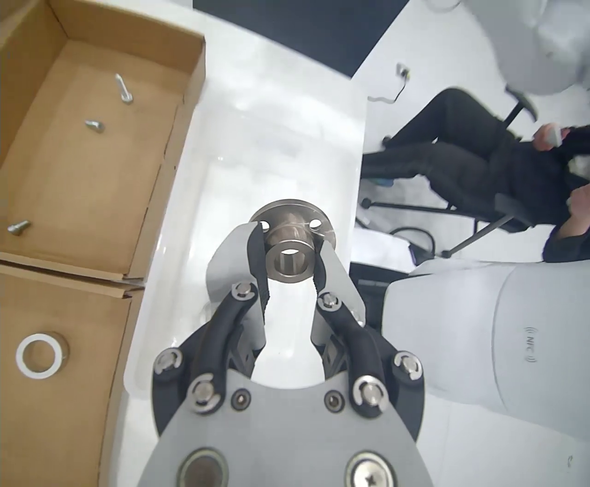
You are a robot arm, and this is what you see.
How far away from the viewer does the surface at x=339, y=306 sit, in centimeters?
It's roughly 8.9 centimeters from the lens.
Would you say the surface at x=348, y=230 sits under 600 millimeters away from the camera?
yes
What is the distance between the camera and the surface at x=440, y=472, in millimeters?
Close to 1225 millimeters.
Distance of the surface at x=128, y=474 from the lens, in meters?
About 0.233 meters from the camera.
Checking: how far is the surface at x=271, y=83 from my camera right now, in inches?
14.5 inches.
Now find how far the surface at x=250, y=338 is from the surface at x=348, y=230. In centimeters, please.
Roughly 31.6 centimeters in a straight line.
